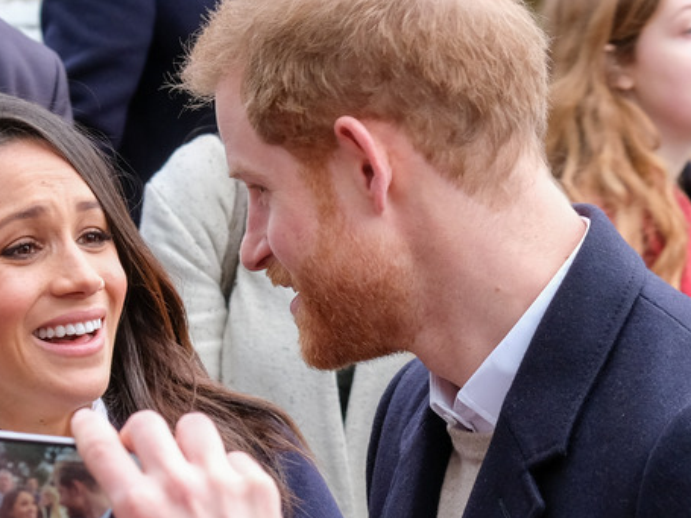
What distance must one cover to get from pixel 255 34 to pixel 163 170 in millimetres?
1425

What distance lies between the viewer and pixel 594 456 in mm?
1997

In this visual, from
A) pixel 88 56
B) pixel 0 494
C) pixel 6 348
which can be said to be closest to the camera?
pixel 0 494

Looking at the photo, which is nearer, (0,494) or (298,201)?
(0,494)

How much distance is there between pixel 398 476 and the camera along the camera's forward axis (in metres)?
2.45

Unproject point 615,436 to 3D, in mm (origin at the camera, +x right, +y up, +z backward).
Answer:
(375, -247, -1972)

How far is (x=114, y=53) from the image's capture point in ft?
13.6

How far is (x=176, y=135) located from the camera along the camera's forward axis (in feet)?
14.2

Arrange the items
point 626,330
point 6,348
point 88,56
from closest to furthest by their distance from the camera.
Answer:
point 626,330 < point 6,348 < point 88,56

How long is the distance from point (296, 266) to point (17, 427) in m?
0.78

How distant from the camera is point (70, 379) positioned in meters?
2.68

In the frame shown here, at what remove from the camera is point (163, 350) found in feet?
9.91

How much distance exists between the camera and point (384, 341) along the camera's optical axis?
229cm

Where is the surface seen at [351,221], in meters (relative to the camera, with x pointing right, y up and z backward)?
(0.01, 0.06, -2.22)

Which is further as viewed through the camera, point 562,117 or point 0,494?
point 562,117

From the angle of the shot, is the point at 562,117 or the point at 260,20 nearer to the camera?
the point at 260,20

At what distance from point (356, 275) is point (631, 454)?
0.53m

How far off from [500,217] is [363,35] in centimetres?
35

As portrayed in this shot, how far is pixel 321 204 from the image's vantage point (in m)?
2.25

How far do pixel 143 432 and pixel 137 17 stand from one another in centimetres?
288

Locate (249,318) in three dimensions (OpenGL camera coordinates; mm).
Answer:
(-243, -151, -3540)

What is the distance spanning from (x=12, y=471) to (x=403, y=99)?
918 mm

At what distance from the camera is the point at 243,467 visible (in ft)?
4.94
